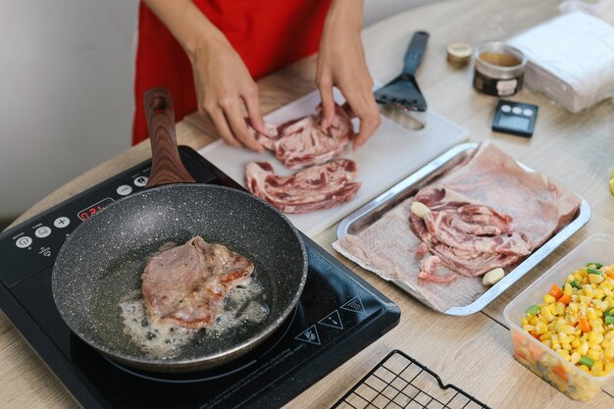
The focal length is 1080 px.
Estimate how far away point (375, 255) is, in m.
1.135
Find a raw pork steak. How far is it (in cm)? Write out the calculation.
Pixel: (467, 232)
Endpoints: (415, 199), (520, 258)
Span in the image = √((520 - 415)² + (258 - 199)²) = 120 px
Real span ≈ 12.9 cm
Distance from the camera = focal length · real span / span in the image = 1080 · 12.9 / 120 = 116.1 cm
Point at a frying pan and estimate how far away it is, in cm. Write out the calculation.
Pixel: (176, 222)
Endpoints: (52, 288), (291, 226)
Span in the image = √((291 - 52)² + (288 - 226)²) = 247 px
Real span ≈ 24.4 cm
Distance from the camera = focal length · real span / span in the image = 1080 · 24.4 / 247 = 106.7 cm
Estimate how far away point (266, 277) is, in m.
1.050
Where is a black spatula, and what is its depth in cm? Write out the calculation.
Pixel: (406, 78)
Endpoints: (398, 104), (423, 31)
Span in the image = √((423 - 398)² + (104 - 31)²) = 77 px
Real span ≈ 9.8 cm
Distance from the camera = focal length · real span / span in the image = 1080 · 9.8 / 77 = 137.5 cm
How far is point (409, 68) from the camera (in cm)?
141.6
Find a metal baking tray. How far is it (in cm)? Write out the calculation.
Pixel: (425, 179)
Endpoints: (374, 199), (552, 250)
Span in the image = √((552 - 374)² + (250 - 199)²) = 185 px
Real span ≈ 20.7 cm
Distance from the camera = focal length · real span / span in the image = 1080 · 20.7 / 185 = 120.8 cm
